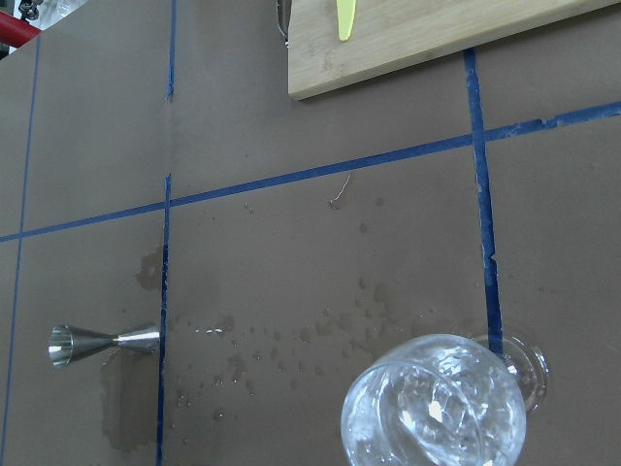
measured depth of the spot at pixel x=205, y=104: 0.58 m
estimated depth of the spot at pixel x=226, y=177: 0.55 m
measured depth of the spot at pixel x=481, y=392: 0.23 m
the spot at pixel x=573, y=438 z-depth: 0.32 m
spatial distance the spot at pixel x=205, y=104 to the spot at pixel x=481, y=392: 0.49 m
